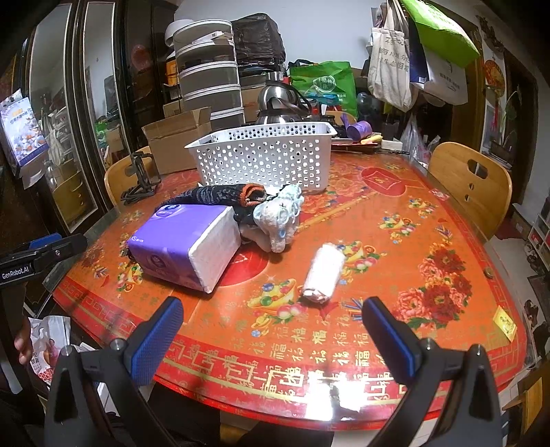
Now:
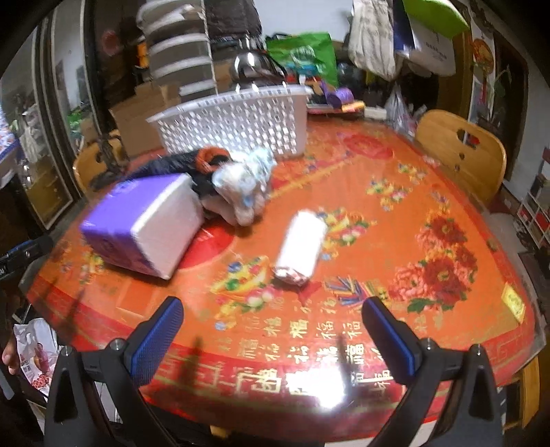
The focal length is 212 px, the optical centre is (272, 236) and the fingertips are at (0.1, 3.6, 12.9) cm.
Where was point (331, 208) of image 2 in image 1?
[349, 241]
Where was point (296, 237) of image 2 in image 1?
[320, 264]
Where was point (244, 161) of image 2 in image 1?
[278, 197]
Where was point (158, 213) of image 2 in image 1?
[208, 238]
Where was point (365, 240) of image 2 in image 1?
[376, 268]
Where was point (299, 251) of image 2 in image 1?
[322, 276]
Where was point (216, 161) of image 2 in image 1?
[255, 197]
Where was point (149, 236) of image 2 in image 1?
[201, 257]
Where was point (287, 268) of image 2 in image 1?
[313, 289]
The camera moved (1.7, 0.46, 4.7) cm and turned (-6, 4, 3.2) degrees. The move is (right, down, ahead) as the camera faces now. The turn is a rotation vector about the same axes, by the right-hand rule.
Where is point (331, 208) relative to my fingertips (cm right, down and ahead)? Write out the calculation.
In image 1: (349, 241)
Lens distortion: small
Without the rotation = (349, 241) rotated by (6, -4, -3.2) degrees = (332, 215)
Shift in y = 215 - 208 = 7 px, too small to triangulate
Estimated depth ≈ 25.5 cm
Right of the camera ≈ 7.4 cm
Down from the camera ≈ -3.4 cm
Offset = (right, down, depth) - fingertips = (7.4, -3.4, 25.5) - (0.1, 3.6, 12.9) = (7.3, -7.0, 12.6) cm
Between the fingers? no
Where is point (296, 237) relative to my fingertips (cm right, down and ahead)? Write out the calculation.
In image 1: (320, 264)
Lens distortion: small
Without the rotation = (320, 264) rotated by (6, -4, -3.2) degrees = (305, 239)
Shift in x = 305 - 296 = 9 px, too small to triangulate
Estimated depth ≈ 18.6 cm
Right of the camera = (x - centre x) * depth / focal length = (296 - 272) * 18.6 / 212 = 2.1 cm
Down from the camera = (y - centre y) * depth / focal length = (237 - 236) * 18.6 / 212 = 0.1 cm
Offset = (right, down, depth) - fingertips = (2.1, 0.1, 18.6) - (0.1, 3.6, 12.9) = (2.0, -3.5, 5.7) cm
Between the fingers? no
